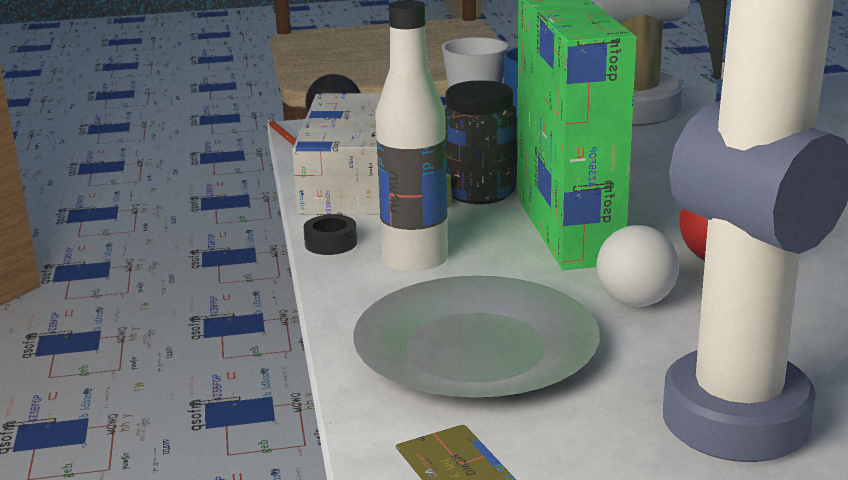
- more distant of the plate at pixel x=476, y=336 / pixel x=473, y=111: pixel x=473, y=111
- the ball at pixel x=637, y=265 z distance from camera (centimetres): 94.4
- camera range to the box at pixel x=338, y=156 (centimetres): 114.4
- measured depth of pixel x=175, y=373 (centimetres): 209.1
- pixel x=331, y=129 vs pixel x=662, y=75 farther: pixel x=662, y=75
- depth order pixel x=238, y=214 vs pixel x=700, y=455 - farther: pixel x=238, y=214
- sensor-to-pixel x=297, y=104 distance (centimetres): 204.1
- Distance (the ball at pixel x=637, y=265, pixel x=175, y=373) (centimetres): 131.5
